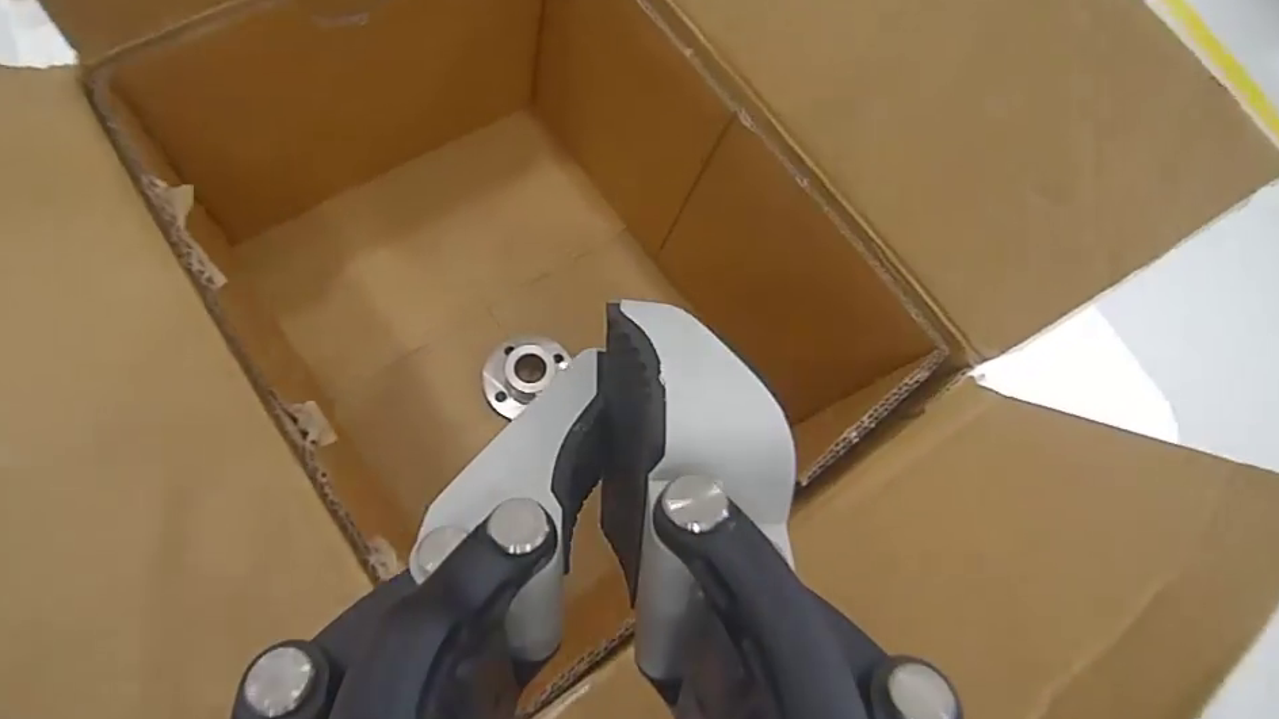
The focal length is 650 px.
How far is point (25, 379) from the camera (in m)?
0.179
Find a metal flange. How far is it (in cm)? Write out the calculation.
Pixel: (519, 370)
Edge pixels: (486, 401), (548, 340)
Size in pixels = √((548 − 486)² + (401 − 340)²) = 87 px
Real size ≈ 5.2 cm
Distance = focal length × real size ÷ size in pixels = 650 × 5.2 ÷ 87 = 38.9 cm
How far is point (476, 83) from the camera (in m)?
0.397
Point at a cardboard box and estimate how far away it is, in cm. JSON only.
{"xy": [638, 71], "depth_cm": 33.5}
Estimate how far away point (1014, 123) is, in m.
0.233
